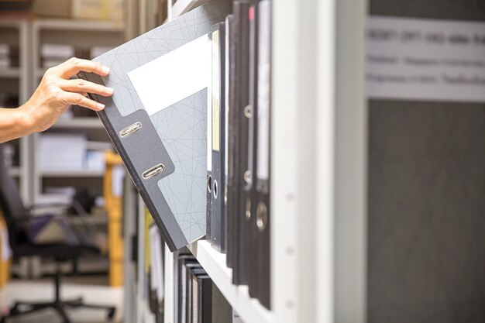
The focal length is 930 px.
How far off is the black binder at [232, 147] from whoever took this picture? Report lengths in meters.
Roughly 1.148 m.
